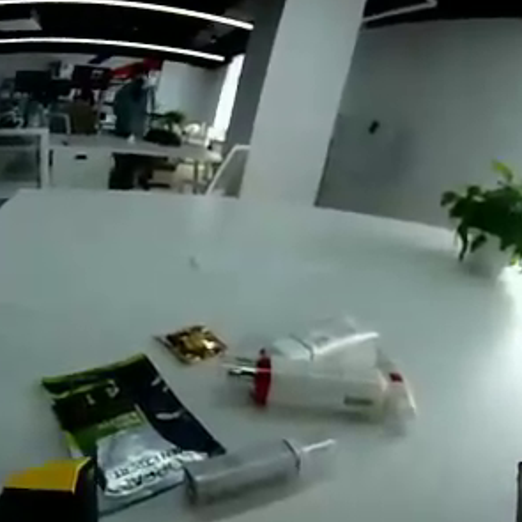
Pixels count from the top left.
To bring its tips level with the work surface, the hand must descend 149 mm.
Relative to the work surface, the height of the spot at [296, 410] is 0 mm.
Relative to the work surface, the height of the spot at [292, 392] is 22 mm.
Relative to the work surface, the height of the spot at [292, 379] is 34 mm.
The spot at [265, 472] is 24 mm above the work surface.
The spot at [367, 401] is 21 mm above the work surface.
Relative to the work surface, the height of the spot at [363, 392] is 30 mm.
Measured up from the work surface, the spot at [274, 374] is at 37 mm.
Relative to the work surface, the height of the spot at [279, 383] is 29 mm.
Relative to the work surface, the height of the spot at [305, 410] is 0 mm.
